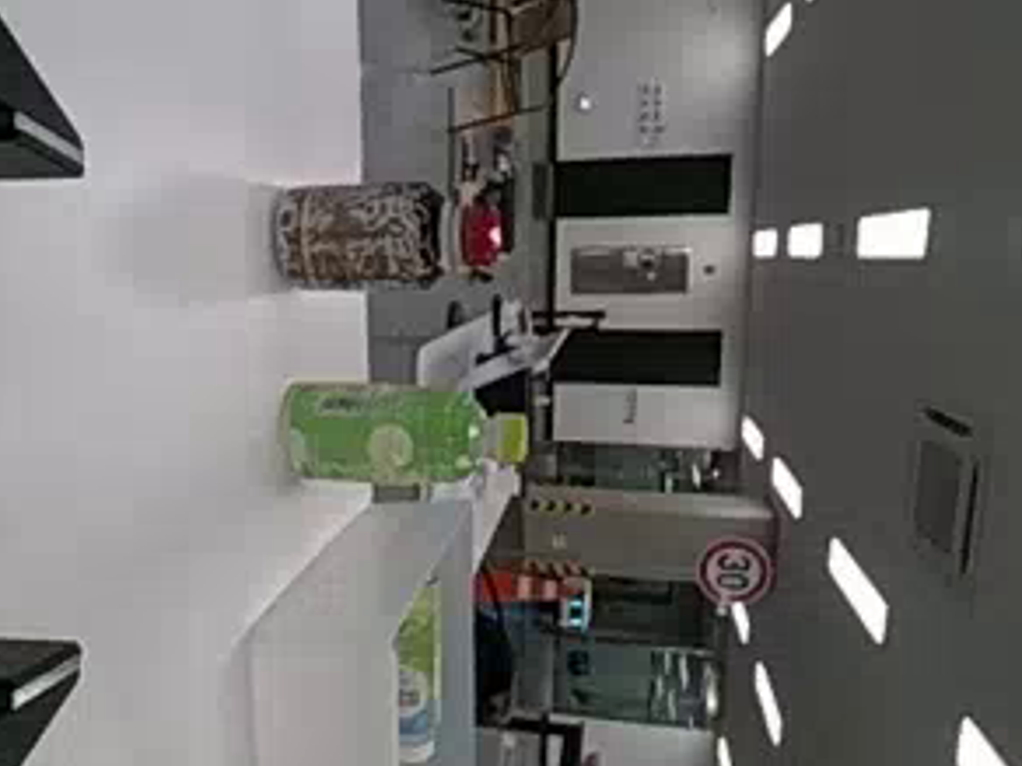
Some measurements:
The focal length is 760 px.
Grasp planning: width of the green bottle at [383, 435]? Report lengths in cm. The width across the green bottle at [383, 435] works out to 5.9 centimetres.
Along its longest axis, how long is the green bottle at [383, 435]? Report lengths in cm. The span of the green bottle at [383, 435] along its longest direction is 14.9 centimetres.
